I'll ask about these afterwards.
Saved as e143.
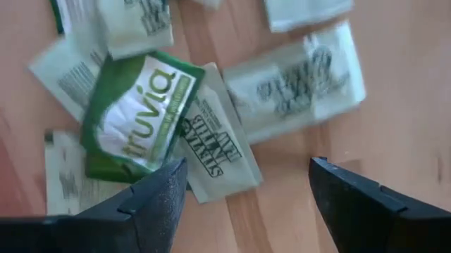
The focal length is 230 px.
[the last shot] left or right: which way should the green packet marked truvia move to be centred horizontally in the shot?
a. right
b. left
a
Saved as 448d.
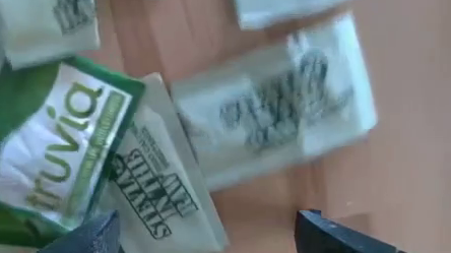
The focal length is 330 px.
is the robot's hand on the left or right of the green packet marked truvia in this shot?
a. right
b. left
a
